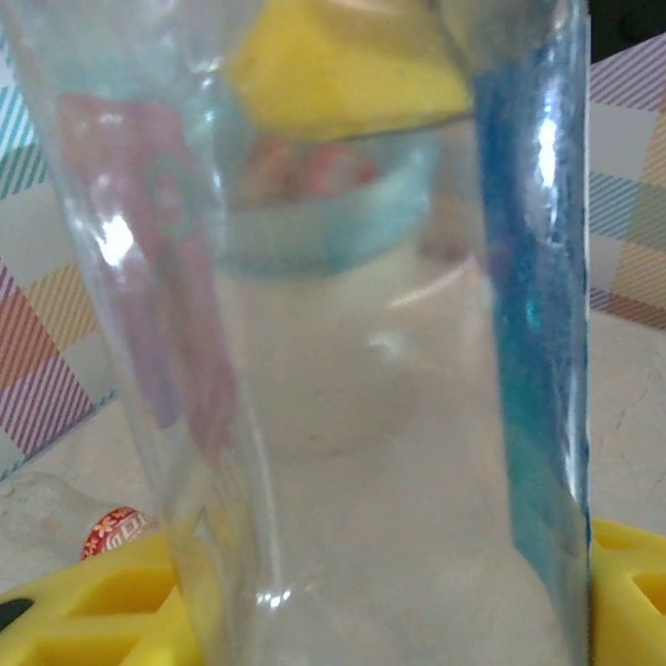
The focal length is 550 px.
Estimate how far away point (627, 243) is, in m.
0.749
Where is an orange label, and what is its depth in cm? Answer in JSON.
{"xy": [125, 523], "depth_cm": 46.4}
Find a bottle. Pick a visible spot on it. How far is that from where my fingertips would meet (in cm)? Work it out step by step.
Where the fingertips would meet: at (410, 540), depth ≈ 9.3 cm
Bottle: at (39, 512), depth ≈ 48.7 cm
Forward = object depth − fingertip depth = 48.7 − 9.3 = 39.4 cm
Right of the fingertips ≈ -33.2 cm
Down from the fingertips ≈ 12.6 cm
Distance = √(forward² + right² + down²) = √(39.4² + (-33.2)² + 12.6²) = 53.0 cm
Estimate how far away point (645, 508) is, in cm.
52.5
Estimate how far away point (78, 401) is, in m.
0.647
